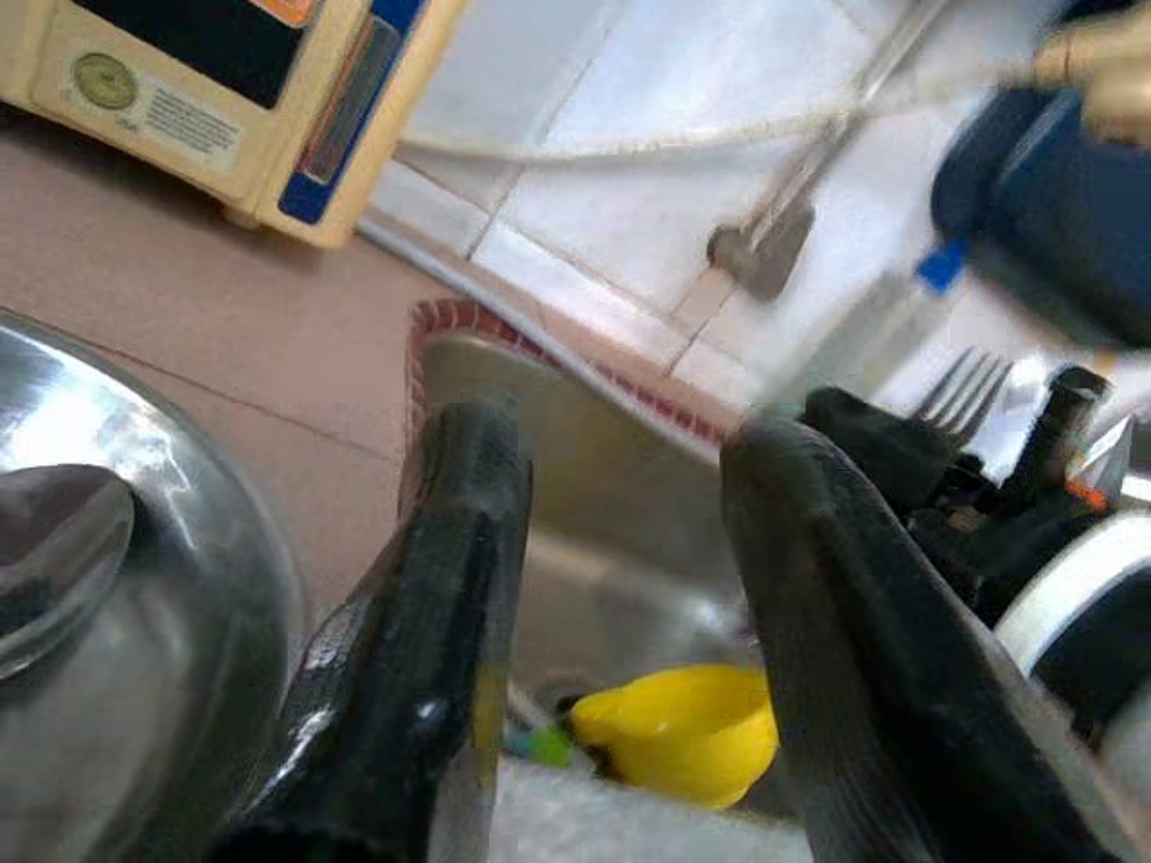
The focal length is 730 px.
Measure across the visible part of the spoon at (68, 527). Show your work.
Real span ≈ 4.0 cm
Edges: (68, 464), (68, 639)
Span in pixels = 639 − 464 = 175 px
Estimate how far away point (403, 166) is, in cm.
45.5
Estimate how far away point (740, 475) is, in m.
0.10
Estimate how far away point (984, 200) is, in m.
0.52
